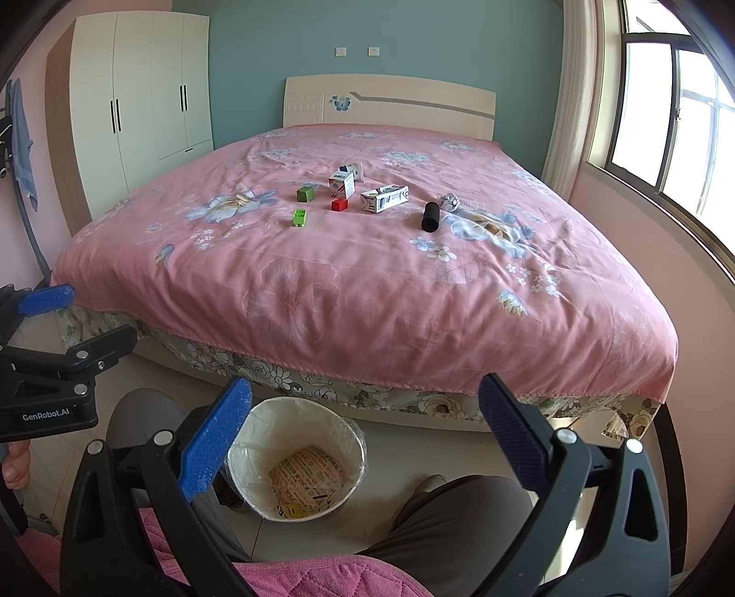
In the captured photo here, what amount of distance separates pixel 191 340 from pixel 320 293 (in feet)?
0.951

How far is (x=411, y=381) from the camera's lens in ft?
1.356

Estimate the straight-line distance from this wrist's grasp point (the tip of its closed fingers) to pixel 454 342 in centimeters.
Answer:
27.2

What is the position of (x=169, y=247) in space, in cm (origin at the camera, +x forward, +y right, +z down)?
(43.4, -36.8, -10.1)

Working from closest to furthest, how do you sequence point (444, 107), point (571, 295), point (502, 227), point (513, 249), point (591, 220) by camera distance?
point (571, 295)
point (513, 249)
point (502, 227)
point (591, 220)
point (444, 107)

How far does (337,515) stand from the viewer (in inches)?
21.62

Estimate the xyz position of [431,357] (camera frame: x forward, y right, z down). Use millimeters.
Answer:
(384, 94, 79)

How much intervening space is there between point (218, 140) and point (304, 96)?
1.060 metres

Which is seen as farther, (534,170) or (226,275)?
(534,170)

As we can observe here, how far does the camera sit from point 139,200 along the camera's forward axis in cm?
69.4

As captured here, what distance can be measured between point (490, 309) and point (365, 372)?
0.208 metres

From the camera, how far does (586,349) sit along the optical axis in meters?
0.348

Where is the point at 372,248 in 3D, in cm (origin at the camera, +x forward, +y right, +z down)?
(44.5, 1.3, -8.4)

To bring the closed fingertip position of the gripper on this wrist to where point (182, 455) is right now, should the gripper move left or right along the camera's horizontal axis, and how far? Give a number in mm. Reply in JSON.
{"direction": "left", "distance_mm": 53}

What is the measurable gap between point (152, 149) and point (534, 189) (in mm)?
2567

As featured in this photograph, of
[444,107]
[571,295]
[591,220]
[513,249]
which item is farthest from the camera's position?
[444,107]

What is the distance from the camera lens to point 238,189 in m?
0.685

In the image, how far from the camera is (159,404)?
309 millimetres

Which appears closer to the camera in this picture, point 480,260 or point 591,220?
point 480,260

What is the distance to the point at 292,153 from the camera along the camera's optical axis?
43.24 inches

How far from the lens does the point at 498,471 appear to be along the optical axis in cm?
63.6

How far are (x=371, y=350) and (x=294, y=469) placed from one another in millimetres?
477

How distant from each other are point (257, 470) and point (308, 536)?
9.31 inches

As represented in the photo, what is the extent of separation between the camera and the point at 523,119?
1690 mm

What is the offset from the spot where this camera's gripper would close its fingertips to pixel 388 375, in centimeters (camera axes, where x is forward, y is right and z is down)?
(28.7, 3.6, 7.6)

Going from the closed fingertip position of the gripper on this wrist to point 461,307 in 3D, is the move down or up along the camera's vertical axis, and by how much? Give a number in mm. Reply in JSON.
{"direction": "up", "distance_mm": 27}

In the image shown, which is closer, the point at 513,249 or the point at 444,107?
the point at 513,249
